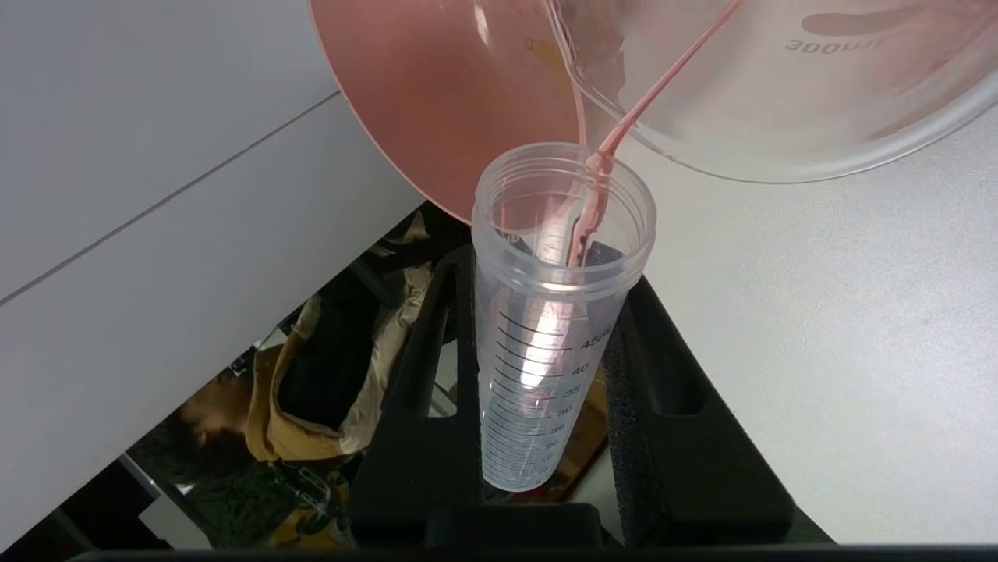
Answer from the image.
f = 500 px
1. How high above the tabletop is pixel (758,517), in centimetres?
around 16.8 cm
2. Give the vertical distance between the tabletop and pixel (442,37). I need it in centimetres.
around 3.1 cm
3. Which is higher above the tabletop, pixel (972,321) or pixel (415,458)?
pixel (415,458)
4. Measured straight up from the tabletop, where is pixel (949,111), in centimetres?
around 10.7 cm
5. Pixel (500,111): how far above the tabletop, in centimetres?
around 2.8 cm
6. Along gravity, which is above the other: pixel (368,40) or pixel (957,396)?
pixel (368,40)
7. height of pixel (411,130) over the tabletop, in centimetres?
around 6.6 cm
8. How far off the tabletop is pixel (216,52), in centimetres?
around 10.2 cm
